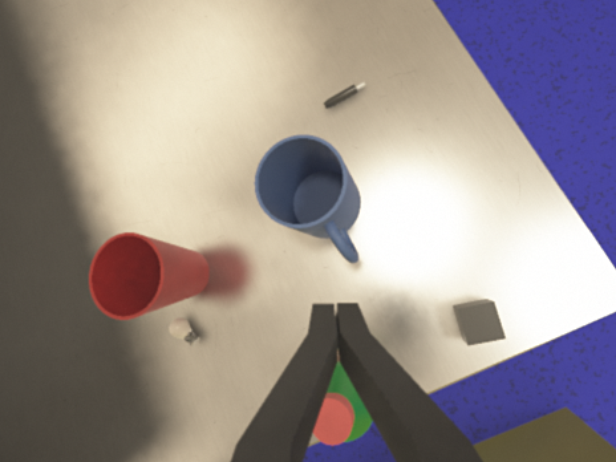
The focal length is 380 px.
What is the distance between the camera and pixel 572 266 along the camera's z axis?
355mm

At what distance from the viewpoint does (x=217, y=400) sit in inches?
16.65

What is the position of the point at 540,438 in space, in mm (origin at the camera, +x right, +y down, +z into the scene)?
(482, 426, 818)

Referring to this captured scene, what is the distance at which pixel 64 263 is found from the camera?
1.593ft

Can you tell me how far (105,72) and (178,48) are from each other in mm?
109

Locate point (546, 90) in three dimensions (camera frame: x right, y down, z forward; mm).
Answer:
(604, -357, 949)

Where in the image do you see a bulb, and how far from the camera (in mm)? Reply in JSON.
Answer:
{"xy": [183, 331], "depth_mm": 421}

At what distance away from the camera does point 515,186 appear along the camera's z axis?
0.37 meters

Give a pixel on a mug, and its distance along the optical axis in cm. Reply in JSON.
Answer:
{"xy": [309, 190], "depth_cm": 41.5}

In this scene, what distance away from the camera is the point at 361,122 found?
0.41 meters

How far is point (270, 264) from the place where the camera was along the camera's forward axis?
0.42 m

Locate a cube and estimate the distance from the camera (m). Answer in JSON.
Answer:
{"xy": [479, 321], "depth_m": 0.340}

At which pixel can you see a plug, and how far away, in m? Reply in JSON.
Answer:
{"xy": [343, 96], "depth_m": 0.410}

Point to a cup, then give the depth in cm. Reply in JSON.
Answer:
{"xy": [138, 275], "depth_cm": 40.5}

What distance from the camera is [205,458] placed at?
42.0 cm

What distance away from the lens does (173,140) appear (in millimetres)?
466

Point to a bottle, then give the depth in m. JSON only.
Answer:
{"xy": [341, 412], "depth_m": 0.272}
